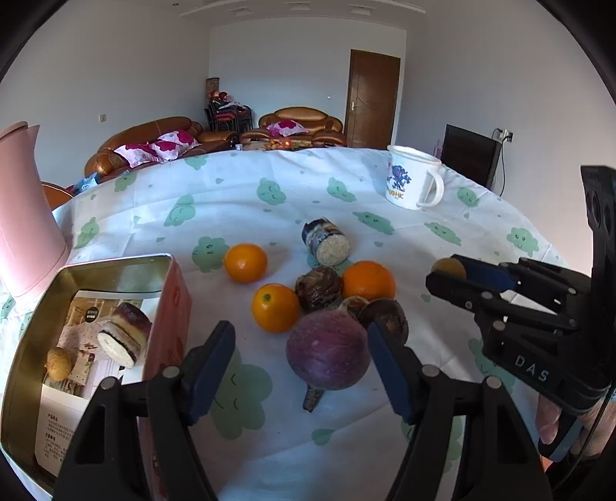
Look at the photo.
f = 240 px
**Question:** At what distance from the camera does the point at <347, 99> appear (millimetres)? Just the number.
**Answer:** 3274

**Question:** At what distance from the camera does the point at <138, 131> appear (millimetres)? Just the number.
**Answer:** 1935

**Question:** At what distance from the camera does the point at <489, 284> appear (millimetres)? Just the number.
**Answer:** 130

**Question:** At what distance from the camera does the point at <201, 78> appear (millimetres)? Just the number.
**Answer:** 2930

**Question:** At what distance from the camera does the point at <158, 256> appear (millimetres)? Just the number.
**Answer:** 162

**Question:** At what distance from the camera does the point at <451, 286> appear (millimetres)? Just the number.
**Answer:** 126

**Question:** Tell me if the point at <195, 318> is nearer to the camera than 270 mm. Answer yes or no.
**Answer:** Yes

